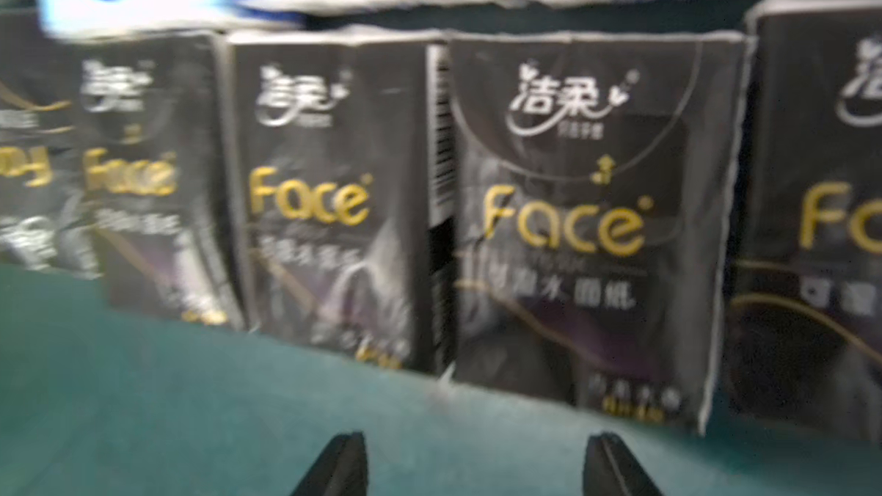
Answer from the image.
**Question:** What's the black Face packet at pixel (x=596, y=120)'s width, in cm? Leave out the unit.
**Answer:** 4.3

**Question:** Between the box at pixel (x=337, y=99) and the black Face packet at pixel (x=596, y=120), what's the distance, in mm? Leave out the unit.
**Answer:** 45

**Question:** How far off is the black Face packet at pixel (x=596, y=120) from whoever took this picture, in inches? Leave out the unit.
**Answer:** 3.0

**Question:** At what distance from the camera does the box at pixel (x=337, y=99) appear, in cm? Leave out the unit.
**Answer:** 9.0

